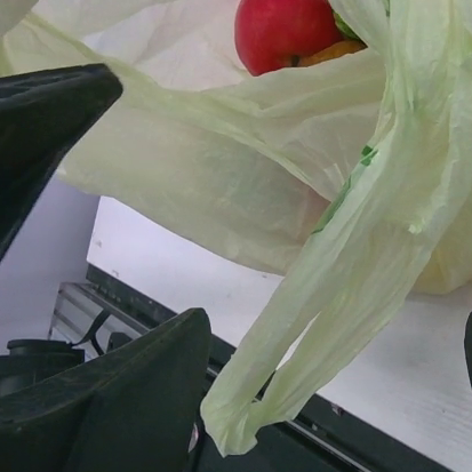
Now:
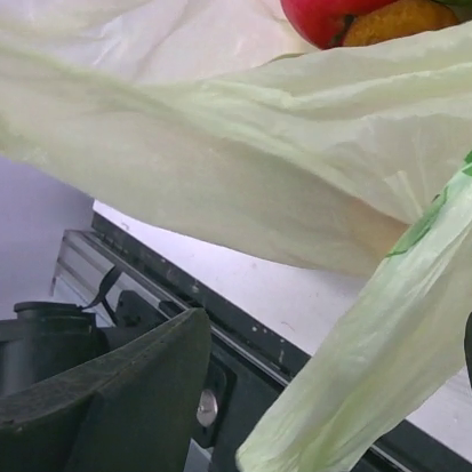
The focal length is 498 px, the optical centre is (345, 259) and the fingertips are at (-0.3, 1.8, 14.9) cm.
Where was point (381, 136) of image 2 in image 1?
[315, 135]
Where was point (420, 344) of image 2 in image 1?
[344, 311]
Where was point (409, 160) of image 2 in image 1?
[337, 153]
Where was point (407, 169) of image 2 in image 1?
[338, 161]
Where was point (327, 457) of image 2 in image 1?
[275, 408]
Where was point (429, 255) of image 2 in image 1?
[335, 229]
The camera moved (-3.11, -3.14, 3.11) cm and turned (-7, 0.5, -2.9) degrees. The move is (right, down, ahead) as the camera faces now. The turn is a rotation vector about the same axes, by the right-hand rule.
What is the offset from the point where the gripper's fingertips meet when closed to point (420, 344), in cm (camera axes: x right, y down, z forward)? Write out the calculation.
In image 1: (344, 311)
Lens distortion: small
Corrected for the turn = (344, 311) rotated by (7, -0.5, 2.9) degrees = (339, 250)
Shift in y = 250 - 344 = -94 px
Pixels from centre = 250 - 259 = -9 px
Depth = (focal length * move down - pixels from centre * move ahead) / shift = (498 * (-3.14) - (-9) * 3.11) / (-94) = (-1563.72 - (-27.99)) / (-94) = -1535.73 / (-94) = 16.3 cm
Right of the camera = (x - centre x) * depth / focal length = (420 - 345) * 16.3 / 498 = 2.5 cm
Down from the camera = (y - centre y) * depth / focal length = (344 - 259) * 16.3 / 498 = 2.8 cm
Offset = (right, down, depth) - fingertips = (2.5, 2.8, 16.3) - (-0.3, 1.8, 14.9) = (2.8, 1.0, 1.4) cm
Would closing now pinch that exact spot? maybe
